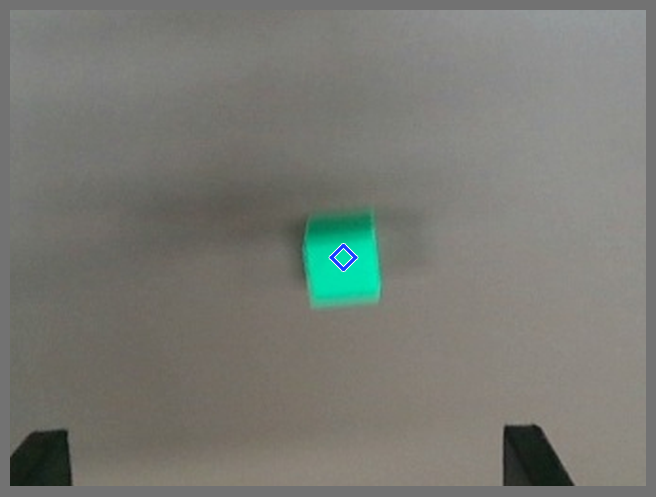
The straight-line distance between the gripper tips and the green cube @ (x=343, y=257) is twenty-one centimetres.
